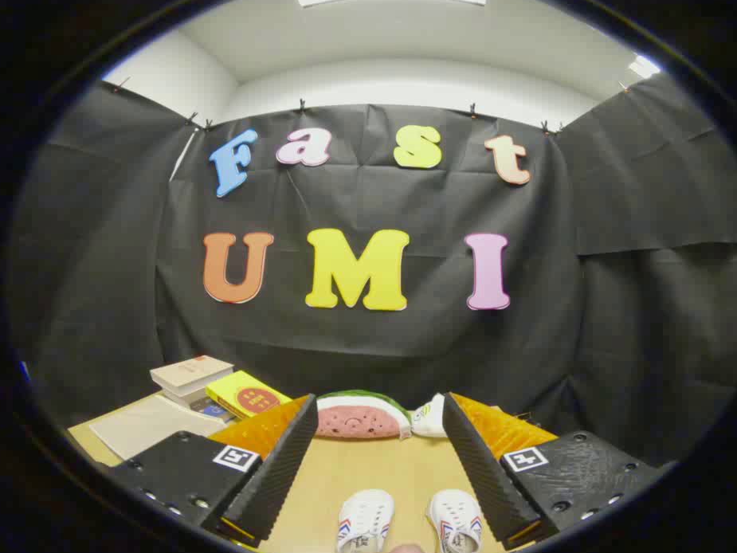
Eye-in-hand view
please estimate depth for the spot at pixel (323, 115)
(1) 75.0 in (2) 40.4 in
2
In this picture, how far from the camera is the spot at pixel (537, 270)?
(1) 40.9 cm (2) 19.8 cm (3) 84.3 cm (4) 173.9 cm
3
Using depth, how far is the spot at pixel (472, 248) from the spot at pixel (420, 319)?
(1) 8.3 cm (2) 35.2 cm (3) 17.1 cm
2
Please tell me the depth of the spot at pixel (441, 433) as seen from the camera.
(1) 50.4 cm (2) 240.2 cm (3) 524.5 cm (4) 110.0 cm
1
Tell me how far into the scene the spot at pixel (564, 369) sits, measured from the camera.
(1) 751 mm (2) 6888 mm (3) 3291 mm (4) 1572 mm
1
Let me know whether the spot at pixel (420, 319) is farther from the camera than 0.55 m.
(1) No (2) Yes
2
